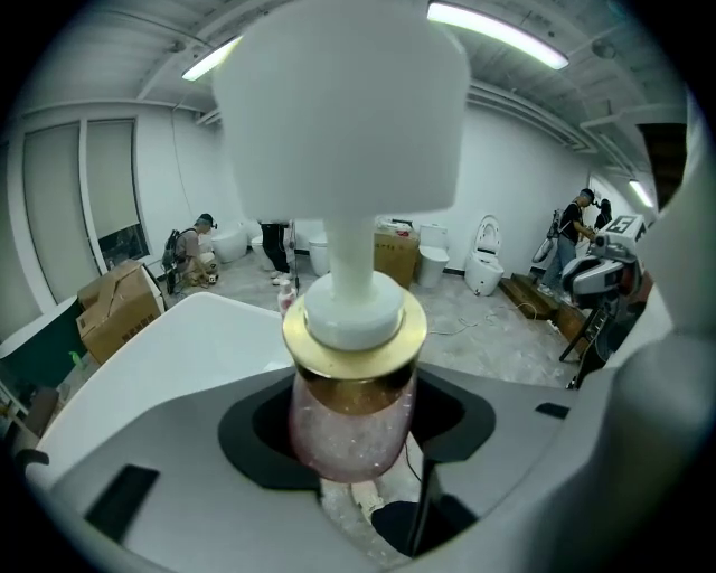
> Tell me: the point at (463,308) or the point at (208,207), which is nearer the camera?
the point at (463,308)
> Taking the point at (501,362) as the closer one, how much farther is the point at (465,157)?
about 56 centimeters
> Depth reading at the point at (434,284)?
about 202 centimeters
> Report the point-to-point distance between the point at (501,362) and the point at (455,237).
about 170 centimeters
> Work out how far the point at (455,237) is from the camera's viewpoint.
about 214 centimeters
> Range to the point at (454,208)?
about 197 centimeters
